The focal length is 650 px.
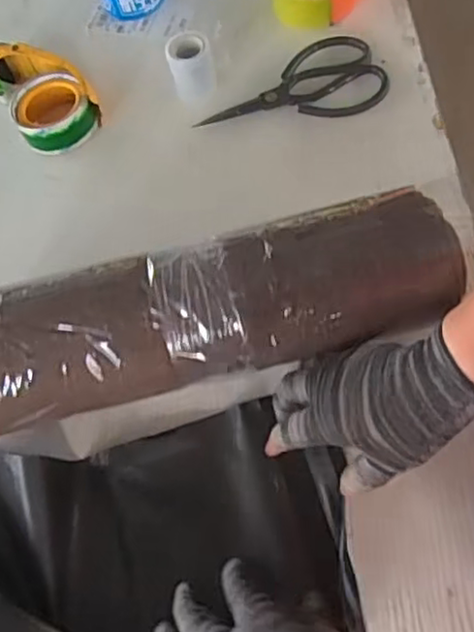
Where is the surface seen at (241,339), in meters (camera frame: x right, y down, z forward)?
(0.005, 0.013, 0.506)

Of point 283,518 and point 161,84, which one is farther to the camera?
point 161,84

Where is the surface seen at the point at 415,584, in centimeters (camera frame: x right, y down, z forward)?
(13.1, 18.6, 52.3)

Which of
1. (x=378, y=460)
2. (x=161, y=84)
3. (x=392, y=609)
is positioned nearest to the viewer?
(x=378, y=460)

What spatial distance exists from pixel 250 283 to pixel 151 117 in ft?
0.974

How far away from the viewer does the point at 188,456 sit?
0.559 meters

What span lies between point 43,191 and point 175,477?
0.331 meters

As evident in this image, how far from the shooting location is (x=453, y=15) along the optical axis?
1855mm

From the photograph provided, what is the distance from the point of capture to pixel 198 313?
499mm

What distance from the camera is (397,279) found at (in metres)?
0.500

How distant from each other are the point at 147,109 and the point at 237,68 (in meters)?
0.109

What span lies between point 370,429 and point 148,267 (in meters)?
0.201

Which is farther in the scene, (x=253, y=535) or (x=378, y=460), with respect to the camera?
(x=253, y=535)

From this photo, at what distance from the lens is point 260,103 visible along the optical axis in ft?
2.227

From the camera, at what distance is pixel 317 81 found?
2.222ft

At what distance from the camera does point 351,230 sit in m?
0.486

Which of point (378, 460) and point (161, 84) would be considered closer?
point (378, 460)

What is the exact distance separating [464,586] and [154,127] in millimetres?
495

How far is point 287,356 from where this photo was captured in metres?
0.526

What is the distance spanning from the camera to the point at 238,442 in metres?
0.556

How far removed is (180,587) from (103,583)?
6.1cm

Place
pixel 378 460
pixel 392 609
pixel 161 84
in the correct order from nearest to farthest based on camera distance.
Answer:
pixel 378 460 → pixel 392 609 → pixel 161 84

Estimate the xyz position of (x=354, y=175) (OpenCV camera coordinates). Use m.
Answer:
(0.122, -0.148, 0.657)
